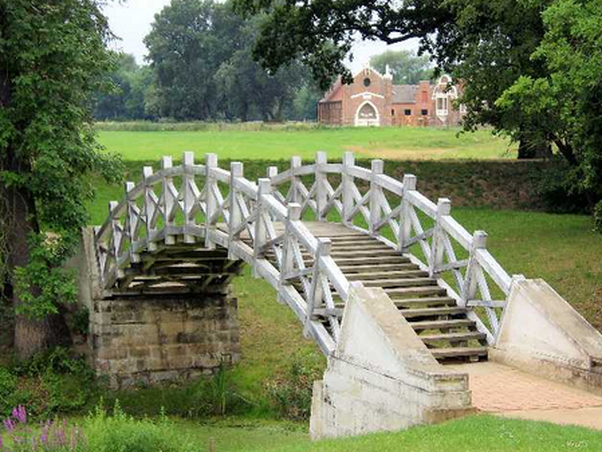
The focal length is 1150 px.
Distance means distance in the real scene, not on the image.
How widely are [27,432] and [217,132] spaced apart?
2546 inches

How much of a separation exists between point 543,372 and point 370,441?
3698mm

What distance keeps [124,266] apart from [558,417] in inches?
516

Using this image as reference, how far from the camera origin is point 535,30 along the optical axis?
30.7 m

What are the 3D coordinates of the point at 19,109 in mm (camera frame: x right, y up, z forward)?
(-5862, 2428, 24084)

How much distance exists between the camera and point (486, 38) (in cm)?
3224

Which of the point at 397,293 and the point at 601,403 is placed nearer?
the point at 601,403

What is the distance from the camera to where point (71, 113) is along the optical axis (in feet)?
79.1

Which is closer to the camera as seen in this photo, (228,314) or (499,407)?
(499,407)

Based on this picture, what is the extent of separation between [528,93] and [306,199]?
4399 millimetres

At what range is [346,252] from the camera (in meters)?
18.9

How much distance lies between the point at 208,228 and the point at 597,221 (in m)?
7.75

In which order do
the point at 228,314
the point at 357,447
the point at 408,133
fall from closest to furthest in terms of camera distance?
the point at 357,447
the point at 228,314
the point at 408,133

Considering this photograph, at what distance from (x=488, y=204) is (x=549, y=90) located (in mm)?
20338

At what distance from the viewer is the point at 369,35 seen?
41285mm

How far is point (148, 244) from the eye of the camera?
22602mm

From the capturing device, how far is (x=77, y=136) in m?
24.5

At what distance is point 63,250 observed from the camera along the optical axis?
84.4 feet

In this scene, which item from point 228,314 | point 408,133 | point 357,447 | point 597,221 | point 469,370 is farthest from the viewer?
point 408,133

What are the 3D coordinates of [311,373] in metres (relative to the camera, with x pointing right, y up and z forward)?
(0.23, -3.10, 24.18)

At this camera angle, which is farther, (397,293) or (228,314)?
(228,314)

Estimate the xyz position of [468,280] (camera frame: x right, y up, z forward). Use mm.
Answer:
(2531, -830, 17376)

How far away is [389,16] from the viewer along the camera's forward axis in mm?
40160
